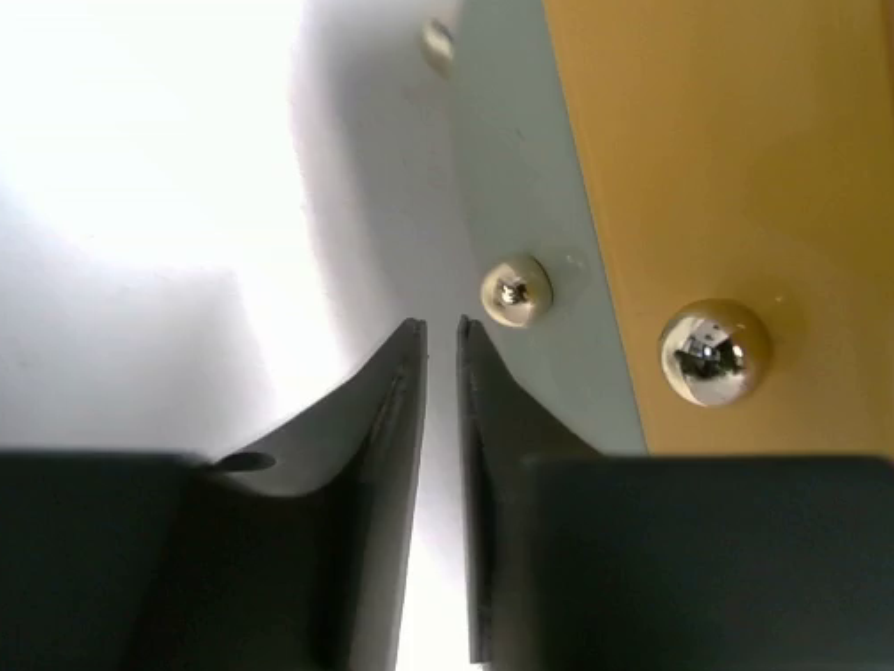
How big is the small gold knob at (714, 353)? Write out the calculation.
Physical size ≈ 2.1 cm
Edge pixels: (660, 353), (770, 353)
Apparent size = 770 - 660 = 110 px
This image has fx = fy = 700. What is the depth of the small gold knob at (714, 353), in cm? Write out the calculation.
Depth = focal length × physical size / apparent size = 700 × 2.1 / 110 = 13.4 cm
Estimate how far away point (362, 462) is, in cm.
7.6
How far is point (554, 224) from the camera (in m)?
0.184
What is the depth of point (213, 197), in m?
0.220
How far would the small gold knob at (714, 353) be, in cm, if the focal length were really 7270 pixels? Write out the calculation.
Depth = focal length × physical size / apparent size = 7270 × 2.1 / 110 = 138.8 cm
